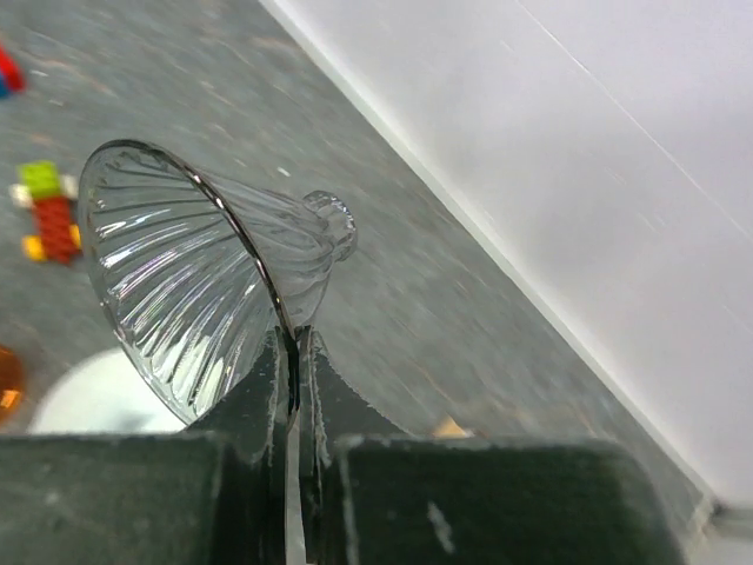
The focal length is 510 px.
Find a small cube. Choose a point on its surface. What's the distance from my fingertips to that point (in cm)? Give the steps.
Where the fingertips would meet: pixel (296, 341), depth ≈ 15.0 cm
Small cube: pixel (39, 173), depth ≈ 53.0 cm
Ahead = object depth − fingertip depth = 53.0 − 15.0 = 38.0 cm
Right of the fingertips ≈ -27.4 cm
Down from the fingertips ≈ -13.3 cm
Total distance = √(ahead² + right² + down²) = √(38.0² + (-27.4)² + (-13.3)²) = 48.7 cm
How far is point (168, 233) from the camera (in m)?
0.188
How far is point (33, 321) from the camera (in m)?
0.524
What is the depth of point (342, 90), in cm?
70.6
